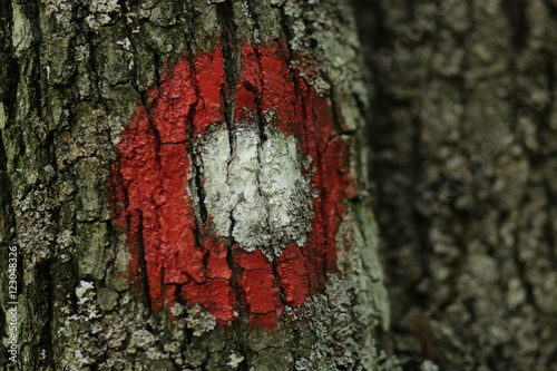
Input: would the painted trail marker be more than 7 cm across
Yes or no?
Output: yes
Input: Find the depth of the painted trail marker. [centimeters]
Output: 33.4
